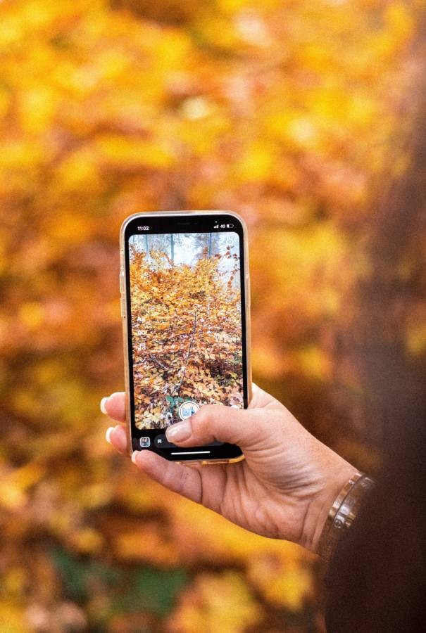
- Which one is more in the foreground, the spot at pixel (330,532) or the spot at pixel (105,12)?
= spot at pixel (330,532)
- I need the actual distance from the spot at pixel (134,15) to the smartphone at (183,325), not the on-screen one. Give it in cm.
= 31.2
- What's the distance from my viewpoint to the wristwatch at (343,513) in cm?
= 53.6
